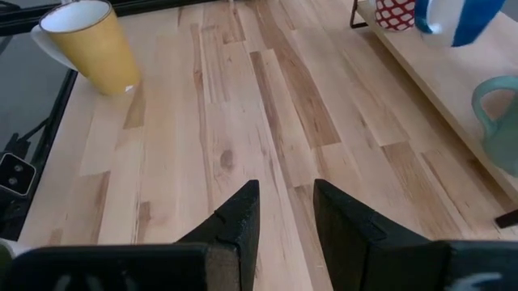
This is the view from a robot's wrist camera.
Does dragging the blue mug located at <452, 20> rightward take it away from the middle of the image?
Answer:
yes
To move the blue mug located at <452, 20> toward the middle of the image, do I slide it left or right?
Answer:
left
